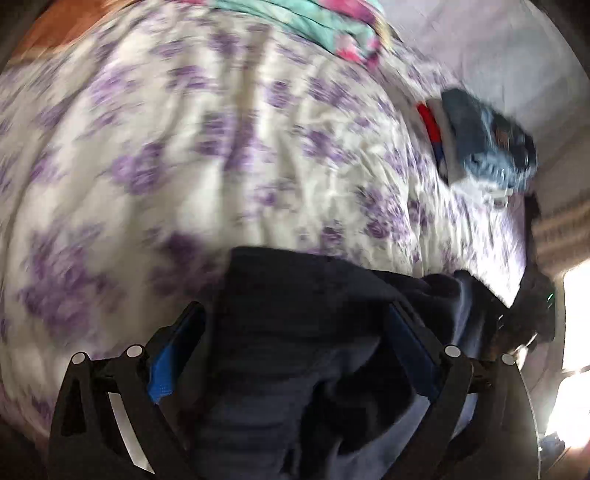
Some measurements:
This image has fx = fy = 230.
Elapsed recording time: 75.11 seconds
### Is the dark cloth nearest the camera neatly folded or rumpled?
It is rumpled and bunched up.

### From the camera's point of view, which is nearer: the floral bedspread at <184, 166> or the spot at pixel <343, 79>?
The floral bedspread at <184, 166>.

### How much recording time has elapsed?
75.11 seconds

### I'd like to know how much farther the spot at pixel <308, 198> is than the spot at <295, 332> from where the camera is.
7.9cm.

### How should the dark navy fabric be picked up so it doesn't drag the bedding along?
Pinch only the navy cloth and lift it gently straight up off the bedding.

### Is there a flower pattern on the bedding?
Yes, there is.

